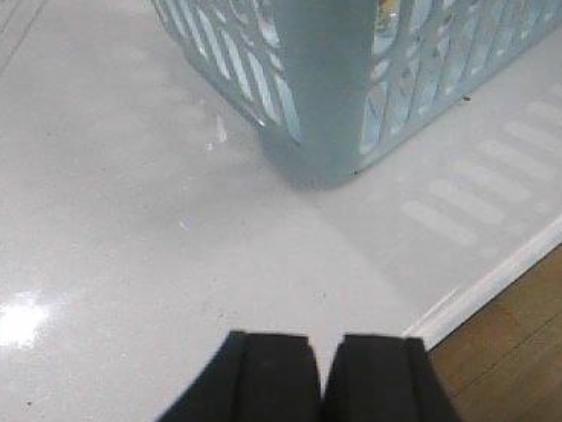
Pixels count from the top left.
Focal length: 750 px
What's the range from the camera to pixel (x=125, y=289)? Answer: I'd estimate 0.373 metres.
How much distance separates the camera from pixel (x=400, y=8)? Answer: I'd say 0.292 metres.
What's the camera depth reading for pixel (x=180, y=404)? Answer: Its depth is about 0.092 metres.
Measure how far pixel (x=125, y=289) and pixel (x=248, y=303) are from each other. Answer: They're about 0.061 metres apart.
